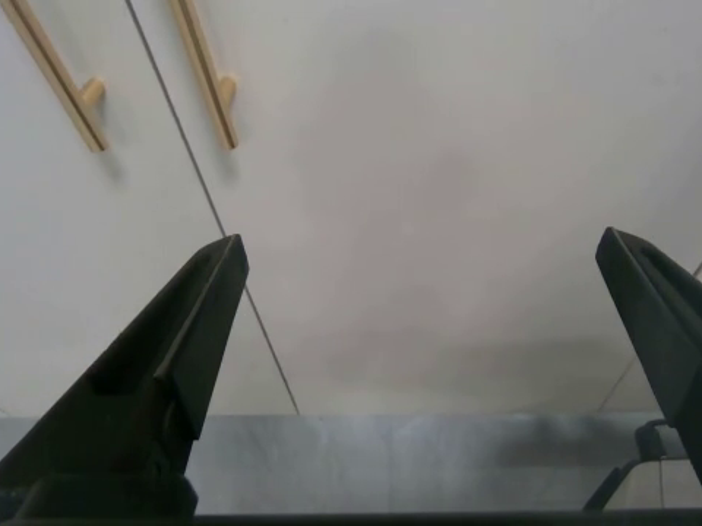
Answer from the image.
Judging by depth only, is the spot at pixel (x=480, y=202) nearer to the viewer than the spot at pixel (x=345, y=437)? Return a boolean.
True
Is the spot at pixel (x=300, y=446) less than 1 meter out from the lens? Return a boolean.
True
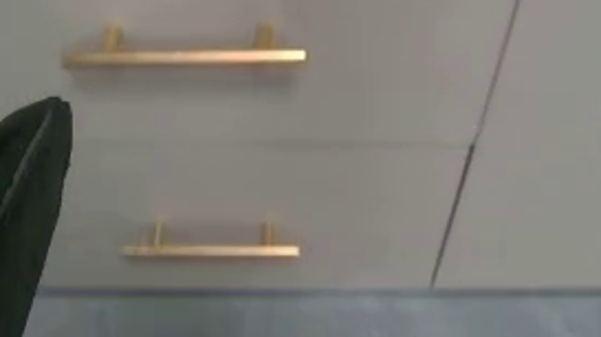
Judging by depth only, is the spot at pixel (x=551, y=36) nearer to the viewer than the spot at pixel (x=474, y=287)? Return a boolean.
True
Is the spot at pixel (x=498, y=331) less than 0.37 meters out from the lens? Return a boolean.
False
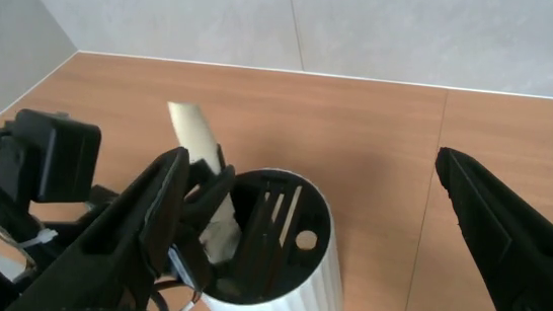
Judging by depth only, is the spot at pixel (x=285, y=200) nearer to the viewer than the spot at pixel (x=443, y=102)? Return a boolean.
True
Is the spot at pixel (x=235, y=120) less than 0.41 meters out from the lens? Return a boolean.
False
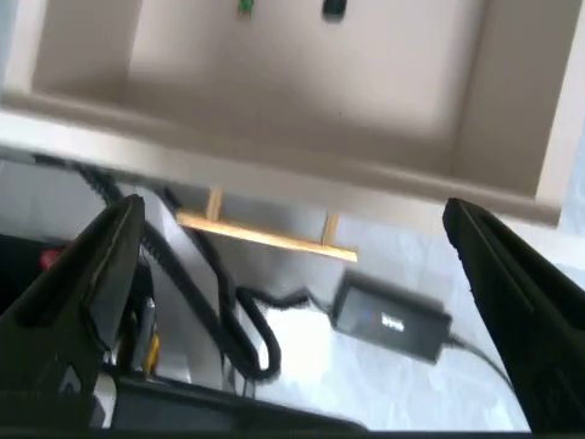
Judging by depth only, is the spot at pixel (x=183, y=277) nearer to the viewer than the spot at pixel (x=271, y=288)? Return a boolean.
True
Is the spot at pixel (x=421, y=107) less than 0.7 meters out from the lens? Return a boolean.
True
